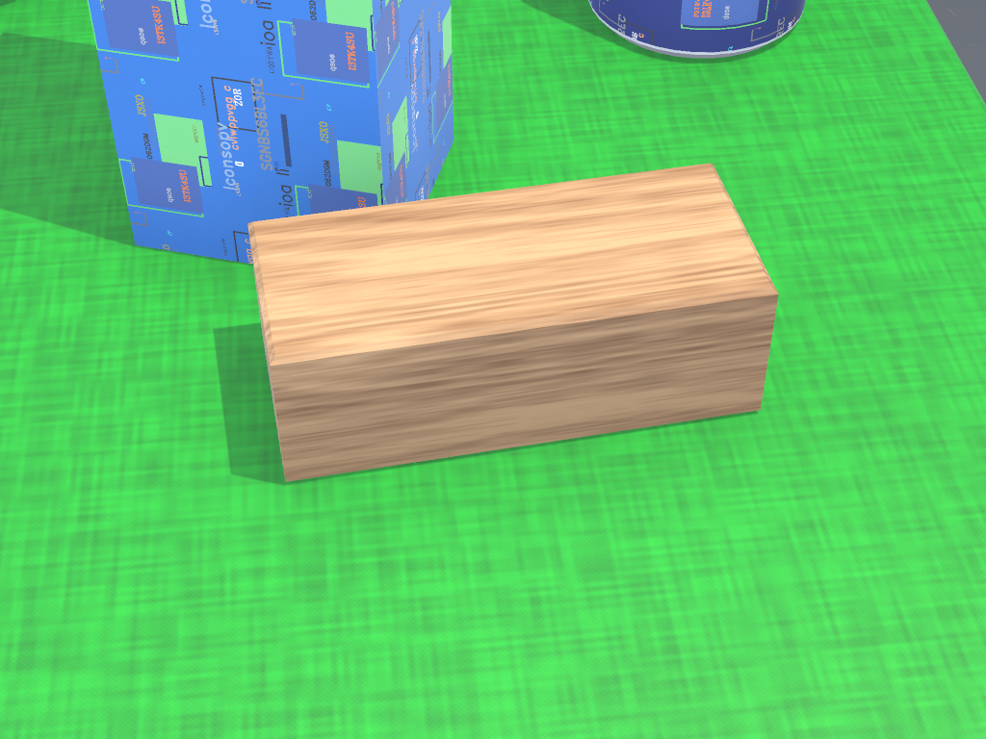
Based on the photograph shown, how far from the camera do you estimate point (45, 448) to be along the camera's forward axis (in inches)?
16.32

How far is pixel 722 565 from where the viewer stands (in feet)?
1.270

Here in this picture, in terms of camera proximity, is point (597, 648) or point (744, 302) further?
point (744, 302)

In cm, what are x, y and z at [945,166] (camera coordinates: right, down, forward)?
(13.7, -6.2, 49.9)

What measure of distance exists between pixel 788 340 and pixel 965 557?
8.2 cm

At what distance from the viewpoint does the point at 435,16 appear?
46.0 centimetres

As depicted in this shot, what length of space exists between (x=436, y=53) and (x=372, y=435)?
127 mm

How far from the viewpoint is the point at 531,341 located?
0.389m

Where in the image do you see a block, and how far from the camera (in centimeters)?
(509, 318), 38.6 centimeters

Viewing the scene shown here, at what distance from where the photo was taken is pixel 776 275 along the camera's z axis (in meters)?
0.463

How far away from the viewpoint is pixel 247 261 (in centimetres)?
46.5

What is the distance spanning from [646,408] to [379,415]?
0.068m

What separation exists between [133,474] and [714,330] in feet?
0.485

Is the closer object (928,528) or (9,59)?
(928,528)

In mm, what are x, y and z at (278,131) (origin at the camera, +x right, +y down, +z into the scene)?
(-56, -62, 430)

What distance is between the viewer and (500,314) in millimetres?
388

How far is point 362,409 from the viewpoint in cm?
39.3

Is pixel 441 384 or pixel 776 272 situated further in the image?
pixel 776 272
